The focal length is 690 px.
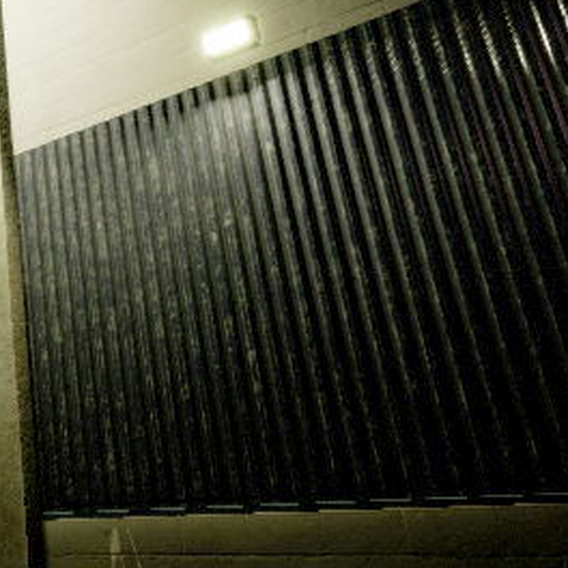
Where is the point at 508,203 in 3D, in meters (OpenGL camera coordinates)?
(1.50, 0.59, -5.09)

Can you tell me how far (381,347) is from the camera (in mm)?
5388

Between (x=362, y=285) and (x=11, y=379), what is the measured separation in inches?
135

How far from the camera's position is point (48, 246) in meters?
6.61

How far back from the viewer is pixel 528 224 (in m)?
5.04

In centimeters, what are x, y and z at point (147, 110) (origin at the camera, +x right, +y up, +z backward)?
(-127, 162, -622)

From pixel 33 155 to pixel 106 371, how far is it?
2.34 m

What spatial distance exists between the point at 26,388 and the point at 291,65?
3897mm

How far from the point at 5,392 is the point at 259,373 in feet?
8.37

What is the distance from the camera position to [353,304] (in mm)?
5470

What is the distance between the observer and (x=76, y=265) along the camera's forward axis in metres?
6.47

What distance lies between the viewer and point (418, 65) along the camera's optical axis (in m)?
5.31

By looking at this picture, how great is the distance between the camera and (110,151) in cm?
637

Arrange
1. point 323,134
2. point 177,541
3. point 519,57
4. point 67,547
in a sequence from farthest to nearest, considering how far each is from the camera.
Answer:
point 67,547, point 177,541, point 323,134, point 519,57

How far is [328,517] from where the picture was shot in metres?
5.52

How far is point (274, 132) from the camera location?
5.74 metres

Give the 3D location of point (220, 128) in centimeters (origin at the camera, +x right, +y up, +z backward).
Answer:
(-55, 137, -593)

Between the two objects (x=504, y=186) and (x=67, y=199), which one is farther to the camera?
(x=67, y=199)

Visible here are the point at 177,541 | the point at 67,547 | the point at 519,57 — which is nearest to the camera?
the point at 519,57

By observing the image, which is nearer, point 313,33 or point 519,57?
point 519,57

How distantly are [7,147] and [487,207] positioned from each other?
4.66m

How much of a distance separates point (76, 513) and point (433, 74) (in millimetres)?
4727
